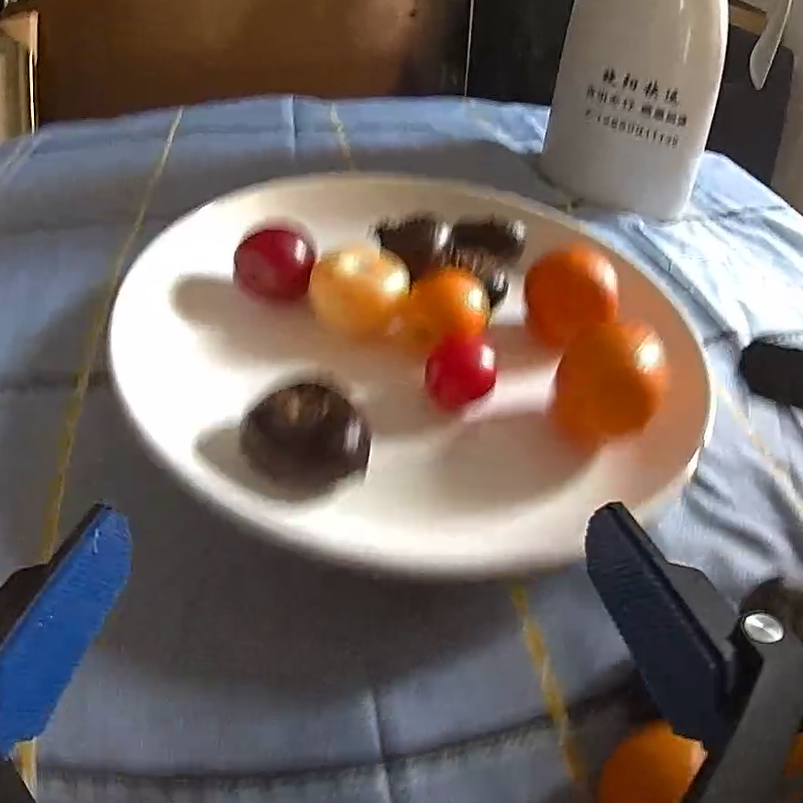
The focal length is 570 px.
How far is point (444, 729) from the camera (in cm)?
13.4
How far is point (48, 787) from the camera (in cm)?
10.6
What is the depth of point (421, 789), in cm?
12.0
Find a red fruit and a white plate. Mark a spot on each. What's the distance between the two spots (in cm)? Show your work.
Red fruit: at (270, 261), depth: about 24.8 cm
White plate: at (484, 493), depth: about 19.2 cm
Offset in the image plane: about 12.3 cm
Depth offset = 24.8 - 19.2 = 5.6 cm
Total distance = sqrt(offset in the image plane^2 + depth offset^2) = sqrt(12.3^2 + 5.6^2) = 13.5 cm
